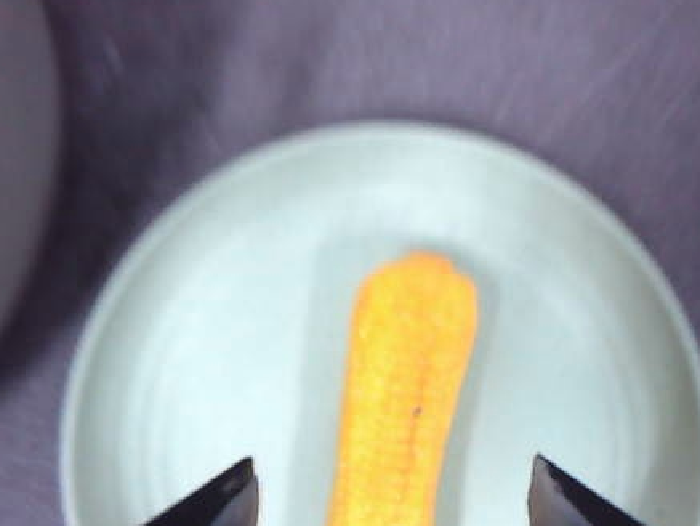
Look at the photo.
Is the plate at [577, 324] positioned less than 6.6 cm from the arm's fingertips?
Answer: Nope
